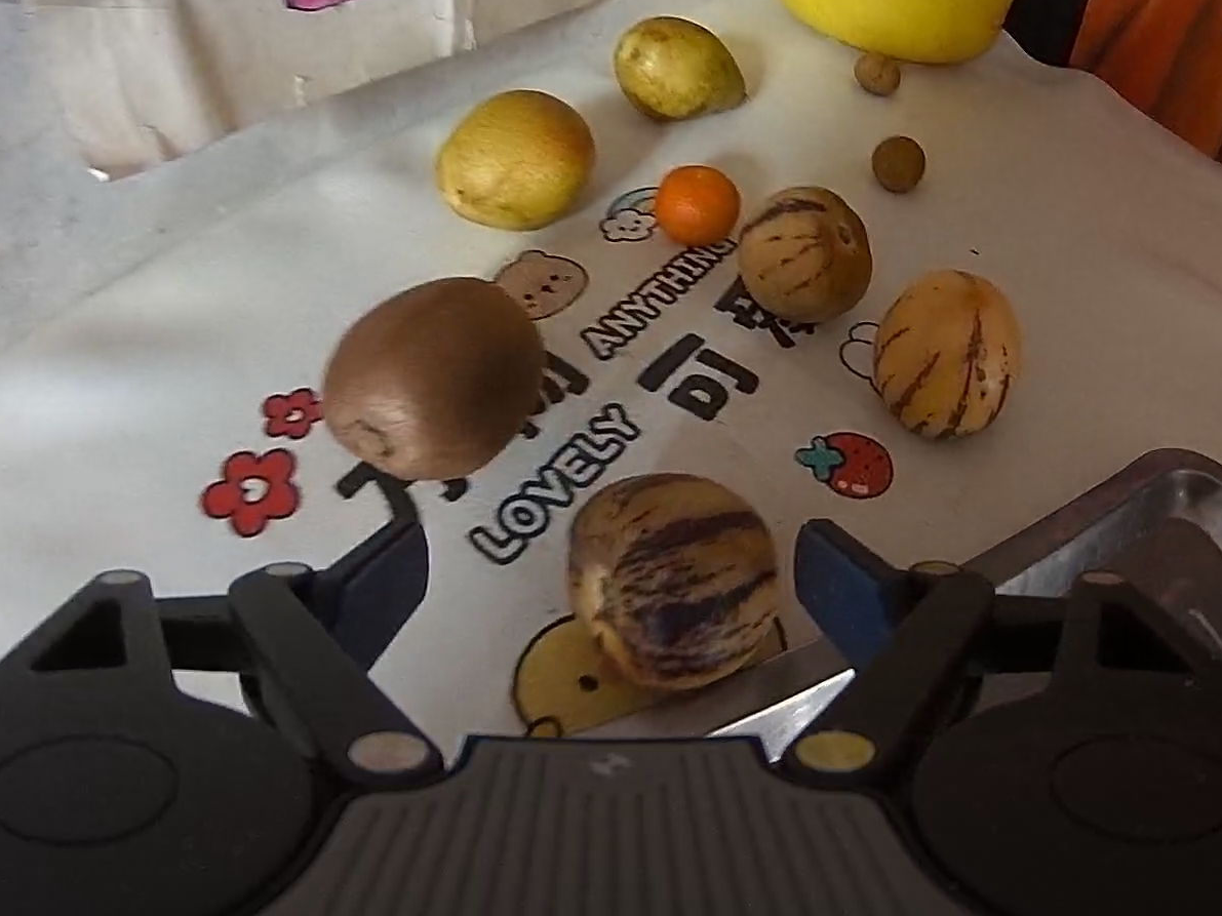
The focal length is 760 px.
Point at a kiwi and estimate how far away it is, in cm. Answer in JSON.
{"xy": [437, 392], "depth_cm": 18.8}
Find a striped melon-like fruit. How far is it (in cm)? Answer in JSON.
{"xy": [670, 596], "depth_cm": 14.6}
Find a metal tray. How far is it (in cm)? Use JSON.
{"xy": [1218, 558], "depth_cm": 19.6}
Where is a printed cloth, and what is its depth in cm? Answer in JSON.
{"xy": [90, 372], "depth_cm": 22.6}
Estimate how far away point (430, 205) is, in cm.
31.0
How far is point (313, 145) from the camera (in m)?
0.316
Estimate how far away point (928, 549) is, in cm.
20.7
